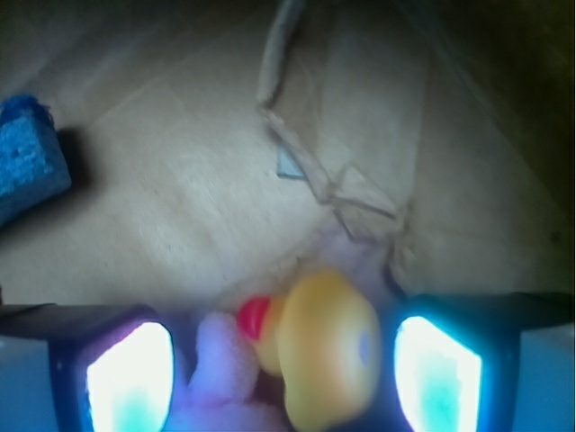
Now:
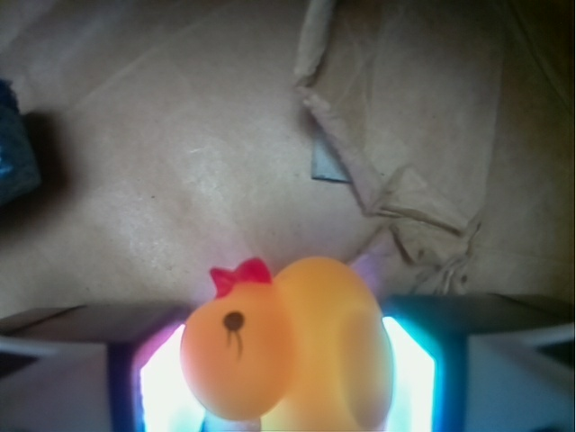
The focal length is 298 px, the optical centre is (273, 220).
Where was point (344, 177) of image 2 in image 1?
[301, 174]
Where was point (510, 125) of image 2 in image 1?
[434, 130]
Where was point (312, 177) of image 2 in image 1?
[278, 175]
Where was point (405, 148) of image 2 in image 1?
[348, 151]
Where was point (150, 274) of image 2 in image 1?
[154, 251]
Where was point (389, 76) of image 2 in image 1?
[335, 96]
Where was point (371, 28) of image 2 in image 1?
[322, 59]
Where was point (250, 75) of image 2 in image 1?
[229, 98]
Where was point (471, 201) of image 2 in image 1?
[401, 190]
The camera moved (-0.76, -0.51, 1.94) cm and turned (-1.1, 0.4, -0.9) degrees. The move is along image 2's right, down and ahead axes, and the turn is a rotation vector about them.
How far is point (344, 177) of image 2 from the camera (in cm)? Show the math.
Match in image 1: (301, 174)
Lens distortion: small
Without the rotation = (301, 174) rotated by (1.1, -0.4, 0.9) degrees = (300, 169)
Shift in x = 300 − 344 = -44 px
Pixels from centre = 300 − 273 = 27 px
Depth = (focal length × move right − pixels from centre × move ahead) ÷ shift = (298 × (-0.76) − 27 × 1.94) ÷ (-44) = (-226.48 − 52.38) ÷ (-44) = -278.86 ÷ (-44) = 6.3 cm
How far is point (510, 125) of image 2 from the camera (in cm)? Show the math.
Match in image 1: (434, 130)
Lens distortion: too large to triangulate
Depth by eye ≈ 6.1 cm
